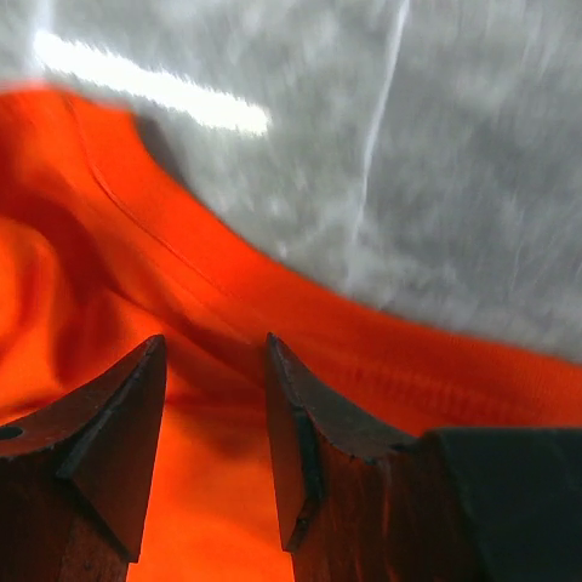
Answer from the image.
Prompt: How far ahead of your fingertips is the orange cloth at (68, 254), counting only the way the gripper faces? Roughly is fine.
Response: approximately 1 inch

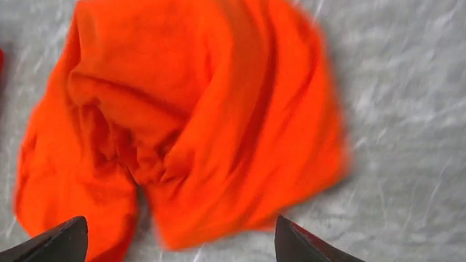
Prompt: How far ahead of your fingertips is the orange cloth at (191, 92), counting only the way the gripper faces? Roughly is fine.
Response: approximately 7 inches

